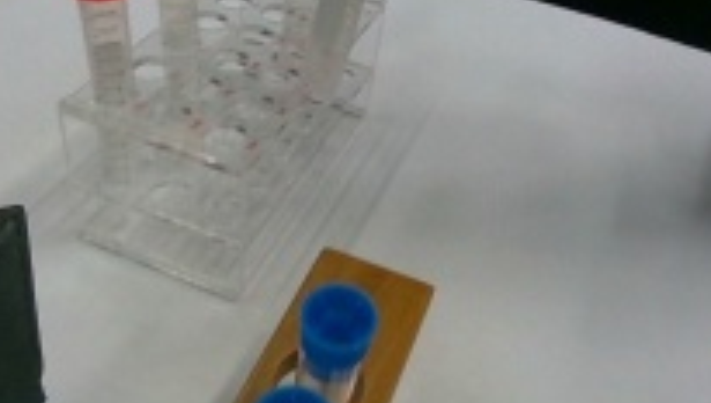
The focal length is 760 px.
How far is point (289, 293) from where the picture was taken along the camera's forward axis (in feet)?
1.053

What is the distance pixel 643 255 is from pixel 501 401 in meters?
0.121

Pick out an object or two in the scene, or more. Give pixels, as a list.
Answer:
- clear plastic rack (227, 151)

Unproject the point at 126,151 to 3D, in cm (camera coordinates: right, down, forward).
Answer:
(-9.2, -2.0, 29.9)

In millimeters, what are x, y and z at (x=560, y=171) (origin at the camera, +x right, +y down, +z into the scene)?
(109, -16, 409)

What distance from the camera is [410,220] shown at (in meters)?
0.365

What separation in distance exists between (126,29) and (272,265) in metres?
0.118

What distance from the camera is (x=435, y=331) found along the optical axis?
0.316 m

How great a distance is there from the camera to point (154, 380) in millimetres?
281

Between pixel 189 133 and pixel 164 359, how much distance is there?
8.8cm

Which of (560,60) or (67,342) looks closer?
(67,342)

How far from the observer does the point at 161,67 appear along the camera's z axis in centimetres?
31.7

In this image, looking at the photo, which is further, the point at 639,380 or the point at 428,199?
the point at 428,199

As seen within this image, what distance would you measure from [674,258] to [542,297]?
78 mm

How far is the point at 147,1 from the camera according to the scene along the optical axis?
488 mm

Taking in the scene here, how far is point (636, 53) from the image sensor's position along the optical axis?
51.7 cm

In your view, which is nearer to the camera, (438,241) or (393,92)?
(438,241)

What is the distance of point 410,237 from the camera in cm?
35.6
